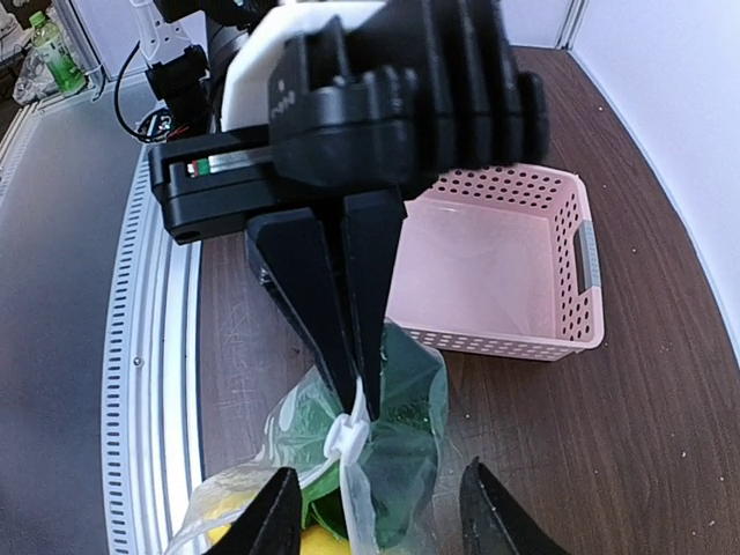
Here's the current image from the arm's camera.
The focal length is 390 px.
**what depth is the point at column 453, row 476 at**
34.3 cm

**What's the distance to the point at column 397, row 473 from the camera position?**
12.9 cm

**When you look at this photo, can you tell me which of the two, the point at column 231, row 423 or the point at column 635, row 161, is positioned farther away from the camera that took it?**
the point at column 635, row 161

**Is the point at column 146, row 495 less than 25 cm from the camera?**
no

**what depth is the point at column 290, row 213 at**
10.7 cm

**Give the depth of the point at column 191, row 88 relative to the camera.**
49.0 cm

